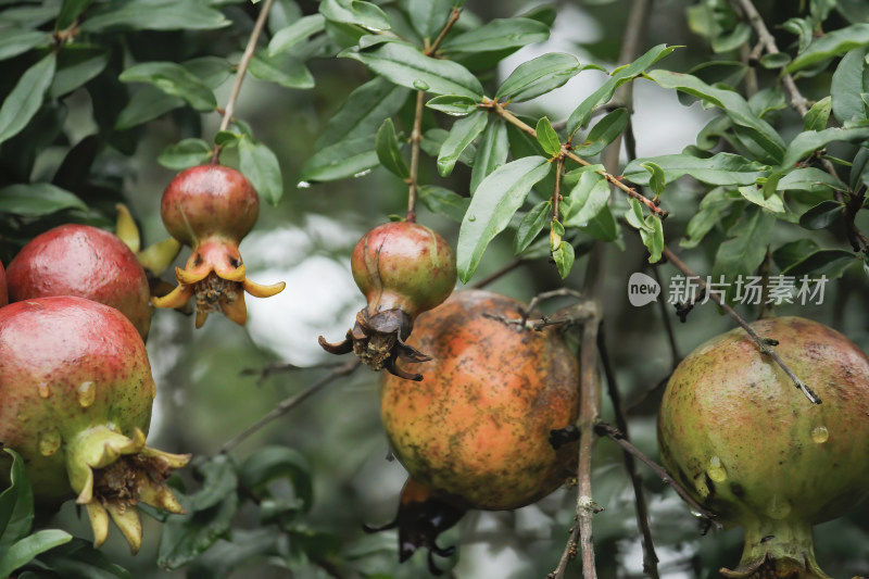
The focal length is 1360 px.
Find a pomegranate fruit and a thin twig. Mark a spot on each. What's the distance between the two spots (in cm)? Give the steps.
Pomegranate fruit: at (485, 405), depth ≈ 46.2 cm
Thin twig: at (744, 326), depth ≈ 44.1 cm
Difference across the image ≈ 8.8 cm
Depth difference = 46.2 − 44.1 = 2.1 cm
Distance = √(difference across the image² + depth difference²) = √(8.8² + 2.1²) = 9.0 cm
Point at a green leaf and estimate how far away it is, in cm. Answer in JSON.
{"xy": [418, 70], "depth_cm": 46.1}
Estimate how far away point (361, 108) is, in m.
0.513
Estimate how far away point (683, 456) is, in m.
0.449
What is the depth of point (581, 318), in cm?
49.2
